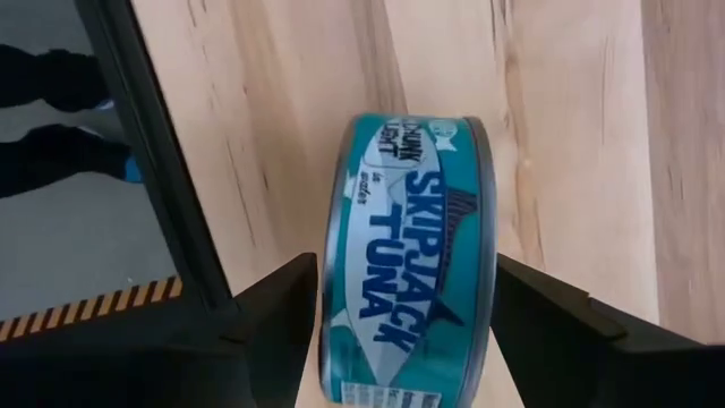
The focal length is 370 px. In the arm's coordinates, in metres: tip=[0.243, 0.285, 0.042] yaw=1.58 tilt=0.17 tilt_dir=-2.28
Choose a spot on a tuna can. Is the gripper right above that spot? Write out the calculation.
Tuna can: pixel (411, 227)
Going straight down, the gripper lands at: (404, 266)
Offset right in the picture ≈ 0.002 m
Offset up in the picture ≈ 0.020 m
Picture right, in the arm's axes = (cos(yaw), sin(yaw)) = (cos(1.58), sin(1.58)) = (-0.009, 1.000)
Picture up, in the arm's axes = (-sin(yaw), cos(yaw)) = (-1.000, -0.009)
Move = offset right × picture right + offset up × picture up = 0.002 × (-0.009, 1.000) + 0.020 × (-1.000, -0.009) = (-0.020, 0.002) m
New position = tip + move = (0.243, 0.285) + (-0.020, 0.002) = (0.223, 0.287) m
Length of the move = √((-0.020)² + 0.002²) = 0.02010 m
Lined up (within 0.02 m)? 0.02010 ≥ 0.02, so no
